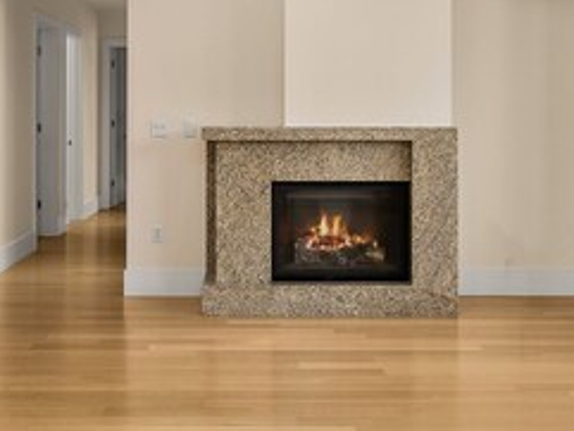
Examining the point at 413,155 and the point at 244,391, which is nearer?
the point at 244,391

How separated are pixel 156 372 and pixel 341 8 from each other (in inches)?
99.6

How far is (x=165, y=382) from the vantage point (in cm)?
437

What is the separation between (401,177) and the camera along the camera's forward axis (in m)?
5.87

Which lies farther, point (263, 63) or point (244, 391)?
point (263, 63)

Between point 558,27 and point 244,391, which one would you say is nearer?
point 244,391

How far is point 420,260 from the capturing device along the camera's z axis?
5.84 m

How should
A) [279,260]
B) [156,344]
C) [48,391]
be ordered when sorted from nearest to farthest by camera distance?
1. [48,391]
2. [156,344]
3. [279,260]

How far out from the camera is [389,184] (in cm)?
599

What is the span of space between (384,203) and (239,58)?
1.35 metres

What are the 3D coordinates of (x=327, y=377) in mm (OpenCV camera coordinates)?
(183, 733, 4487)

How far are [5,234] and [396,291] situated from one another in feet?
10.5

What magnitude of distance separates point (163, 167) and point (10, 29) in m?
2.06

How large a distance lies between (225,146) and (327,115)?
2.16 ft

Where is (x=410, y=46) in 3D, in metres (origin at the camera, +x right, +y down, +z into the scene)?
(0.76, -1.04, 5.78)

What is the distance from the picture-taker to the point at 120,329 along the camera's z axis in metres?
5.38

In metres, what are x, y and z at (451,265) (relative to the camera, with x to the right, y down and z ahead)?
(0.99, 0.29, 5.82)

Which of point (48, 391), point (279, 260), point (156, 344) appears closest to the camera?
point (48, 391)

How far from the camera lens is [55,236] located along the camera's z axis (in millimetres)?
9008

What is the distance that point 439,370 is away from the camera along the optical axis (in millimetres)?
4625

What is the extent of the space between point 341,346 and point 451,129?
5.05 feet

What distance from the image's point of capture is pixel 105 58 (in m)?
11.3

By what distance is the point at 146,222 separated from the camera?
6.31 meters
